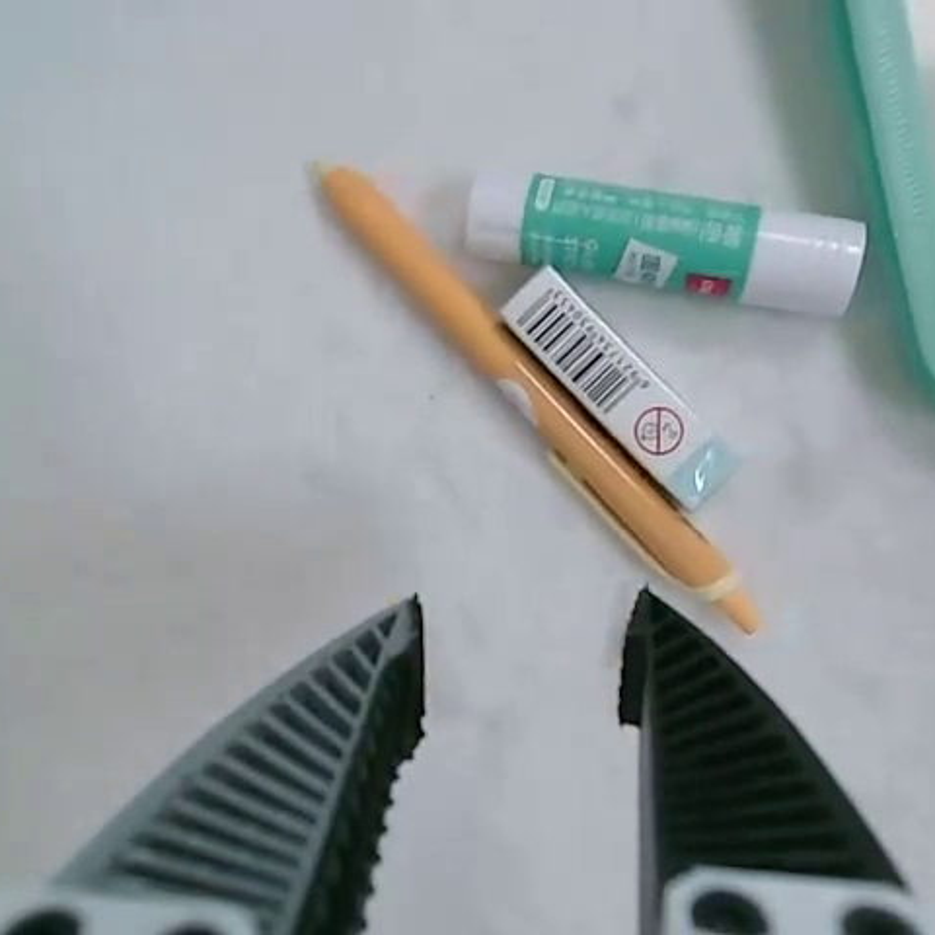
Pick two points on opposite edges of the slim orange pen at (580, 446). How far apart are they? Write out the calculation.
Actual span ≈ 13.4 cm
Edges: (318, 166), (752, 630)
Span in pixels = sqrt((752 - 318)^2 + (630 - 166)^2) = 635 px
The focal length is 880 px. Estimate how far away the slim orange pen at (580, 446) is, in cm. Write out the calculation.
Depth = focal length * actual span / span in pixels = 880 * 13.4 / 635 = 18.6 cm
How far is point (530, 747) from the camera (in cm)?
19.6
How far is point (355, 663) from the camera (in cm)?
11.7
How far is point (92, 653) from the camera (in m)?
0.21
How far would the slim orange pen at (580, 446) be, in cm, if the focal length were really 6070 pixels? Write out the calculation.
Depth = focal length * actual span / span in pixels = 6070 * 13.4 / 635 = 128.1 cm
